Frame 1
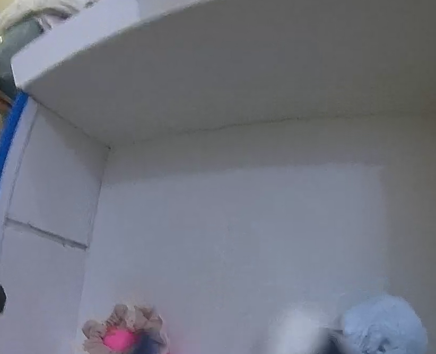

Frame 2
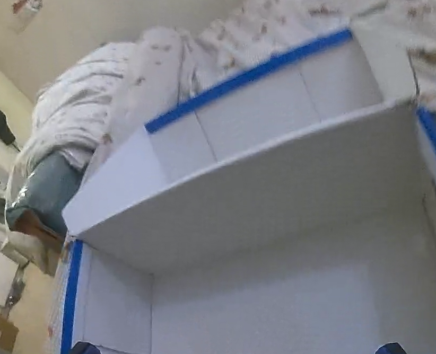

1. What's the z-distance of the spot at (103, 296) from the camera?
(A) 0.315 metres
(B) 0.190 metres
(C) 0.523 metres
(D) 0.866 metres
A
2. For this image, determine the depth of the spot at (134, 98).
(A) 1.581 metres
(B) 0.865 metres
B
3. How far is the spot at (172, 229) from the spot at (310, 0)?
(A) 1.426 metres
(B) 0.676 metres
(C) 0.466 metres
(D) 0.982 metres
D
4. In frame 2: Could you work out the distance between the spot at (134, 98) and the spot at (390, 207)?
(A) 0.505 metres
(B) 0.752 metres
B
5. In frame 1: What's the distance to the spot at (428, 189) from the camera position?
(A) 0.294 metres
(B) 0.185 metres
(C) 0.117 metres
B
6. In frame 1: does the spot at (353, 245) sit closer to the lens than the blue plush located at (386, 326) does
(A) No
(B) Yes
A
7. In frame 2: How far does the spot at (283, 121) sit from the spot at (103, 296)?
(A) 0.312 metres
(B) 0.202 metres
A
